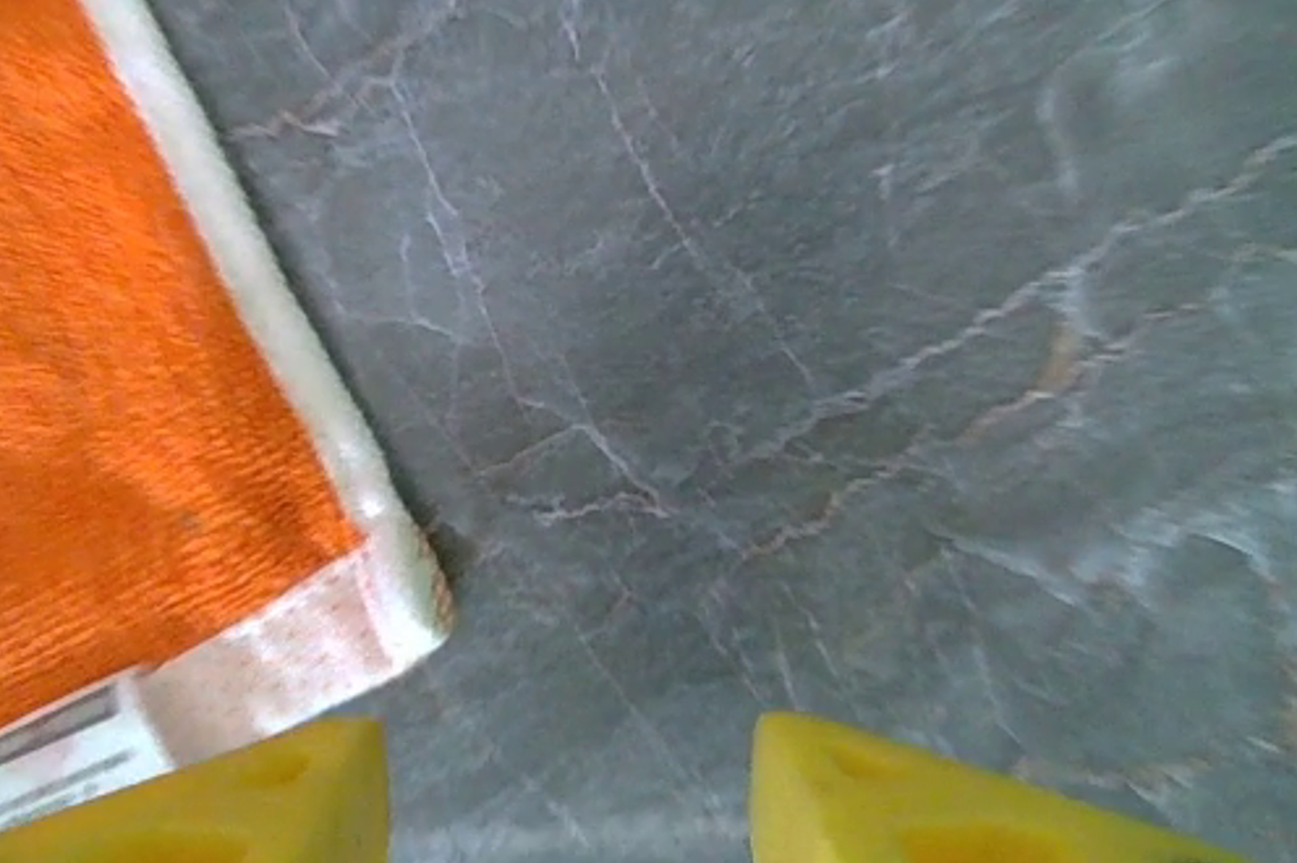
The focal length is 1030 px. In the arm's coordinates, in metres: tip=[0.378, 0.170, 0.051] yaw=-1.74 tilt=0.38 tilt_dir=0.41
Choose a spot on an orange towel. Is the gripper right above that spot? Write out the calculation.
Orange towel: pixel (45, 445)
Where the gripper would land: (625, 632)
Gap right in the picture ~ -0.076 m
Gap up in the picture ~ 0.021 m
Picture right, in the arm's axes = (cos(yaw), sin(yaw)) = (cos(-1.74), sin(-1.74)) = (-0.168, -0.986)
Picture up, in the arm's axes = (-sin(yaw), cos(yaw)) = (0.986, -0.168)
Move = gap right * picture right + gap up * picture up = -0.076 * (-0.168, -0.986) + 0.021 * (0.986, -0.168) = (0.033, 0.071) m
New position = tip + move = (0.378, 0.170) + (0.033, 0.071) = (0.411, 0.241) m
Distance to move = sqrt(0.033**2 + 0.071**2) = 0.078 m
Lined up (within 0.02 m)? 0.078 >= 0.02, so no
